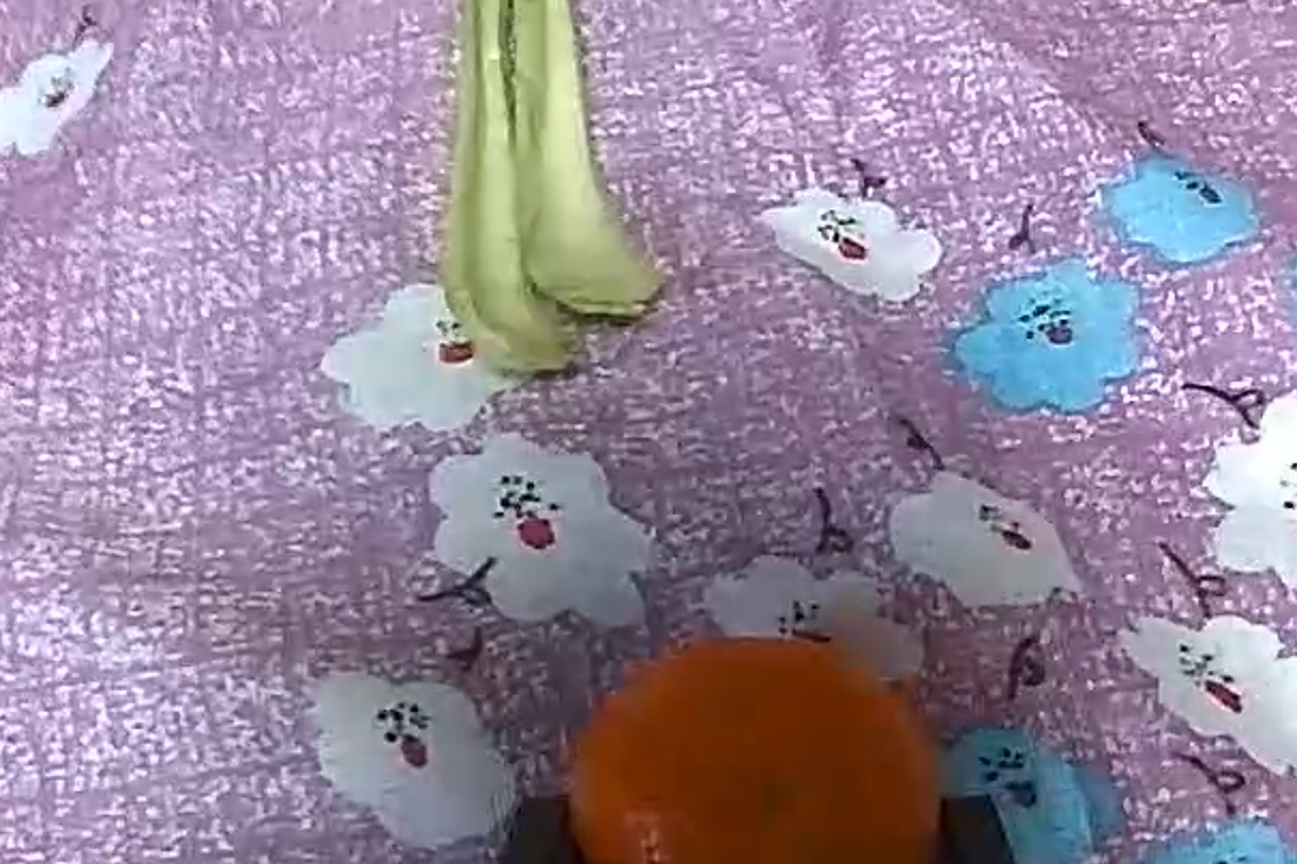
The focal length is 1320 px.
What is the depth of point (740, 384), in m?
0.150
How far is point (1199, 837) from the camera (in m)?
0.125
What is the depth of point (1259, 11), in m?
0.178
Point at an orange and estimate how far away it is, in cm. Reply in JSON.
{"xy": [755, 794], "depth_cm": 10.6}
